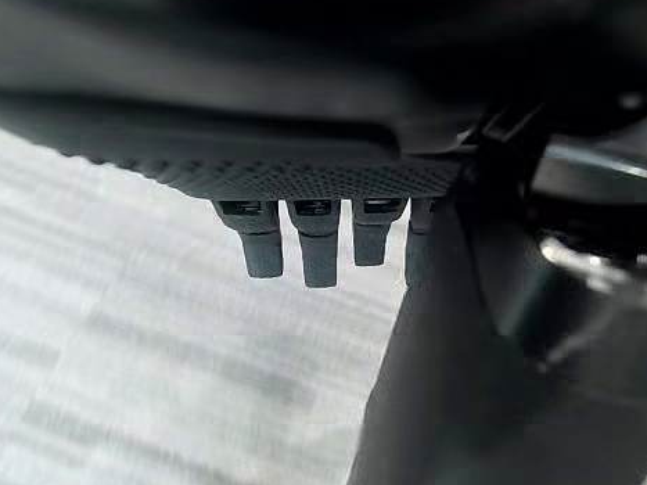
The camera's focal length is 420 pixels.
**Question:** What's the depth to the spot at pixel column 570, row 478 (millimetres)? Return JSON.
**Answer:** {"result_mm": 58}

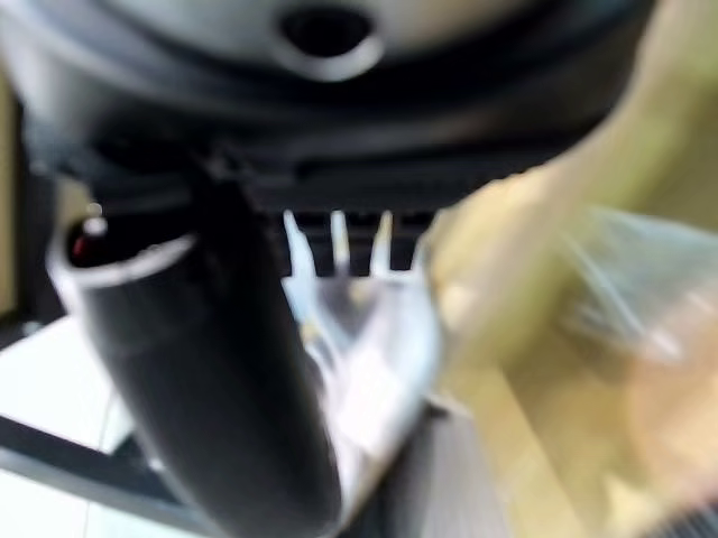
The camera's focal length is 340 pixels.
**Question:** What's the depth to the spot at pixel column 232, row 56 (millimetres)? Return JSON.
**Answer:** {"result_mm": 38}

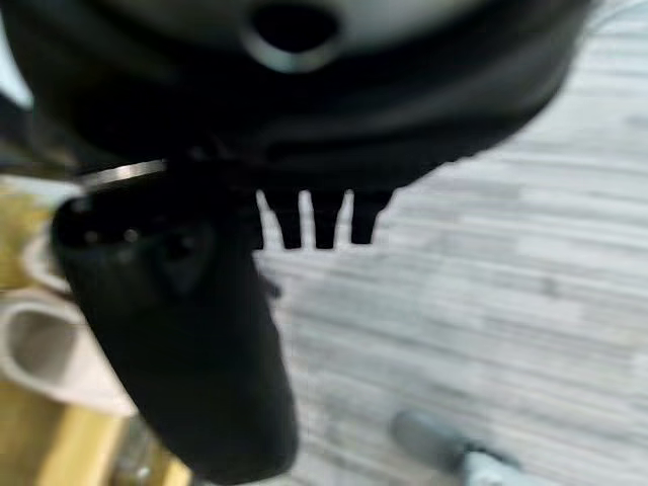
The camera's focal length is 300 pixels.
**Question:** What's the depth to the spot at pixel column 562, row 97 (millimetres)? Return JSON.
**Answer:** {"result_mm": 598}

